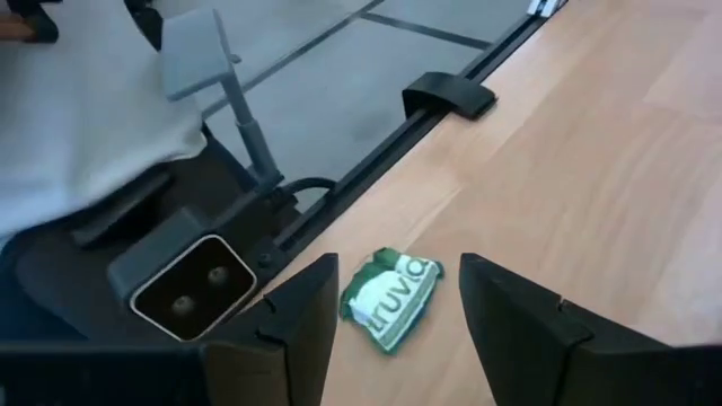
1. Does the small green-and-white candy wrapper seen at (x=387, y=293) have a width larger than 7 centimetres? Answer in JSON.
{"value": false}
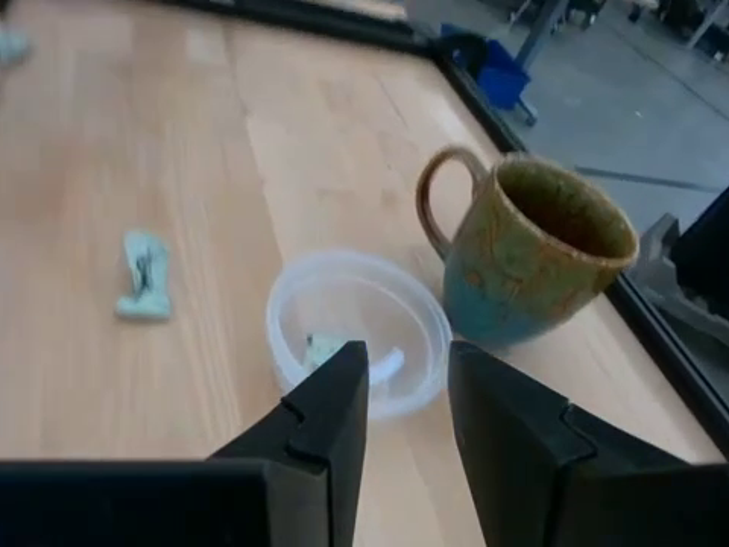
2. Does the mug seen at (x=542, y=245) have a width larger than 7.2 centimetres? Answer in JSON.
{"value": true}
